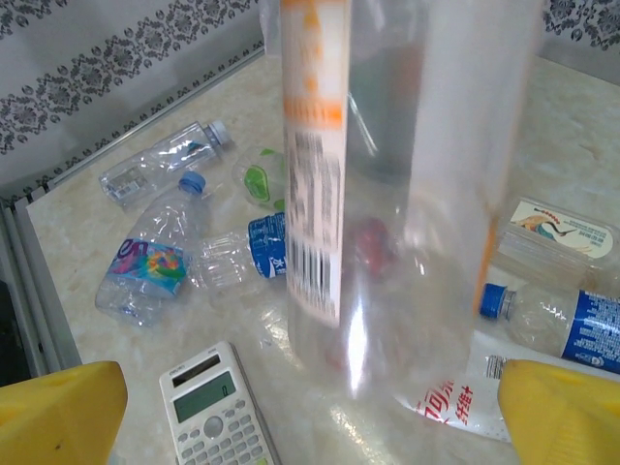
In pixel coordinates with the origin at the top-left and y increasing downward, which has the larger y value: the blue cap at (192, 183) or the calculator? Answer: The calculator.
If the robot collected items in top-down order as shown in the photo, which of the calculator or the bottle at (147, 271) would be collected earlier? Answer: The bottle.
